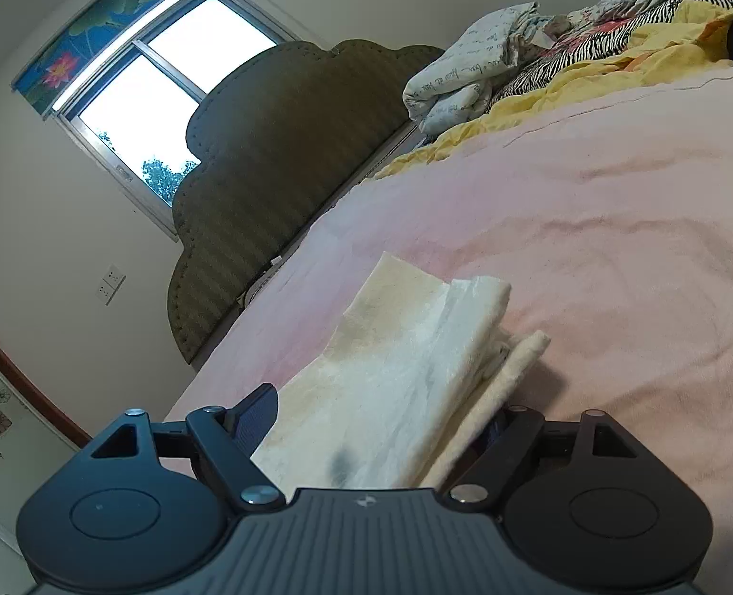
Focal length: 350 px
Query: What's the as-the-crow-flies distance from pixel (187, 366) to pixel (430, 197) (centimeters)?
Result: 153
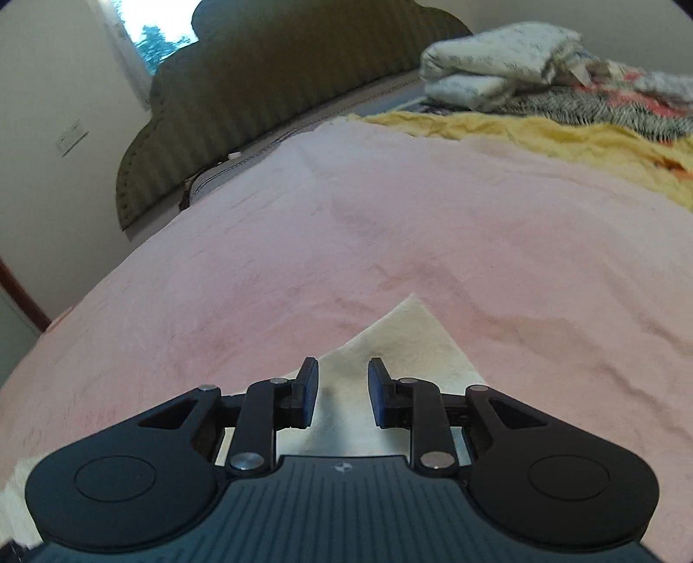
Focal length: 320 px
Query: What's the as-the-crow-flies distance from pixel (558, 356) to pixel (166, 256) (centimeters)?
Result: 55
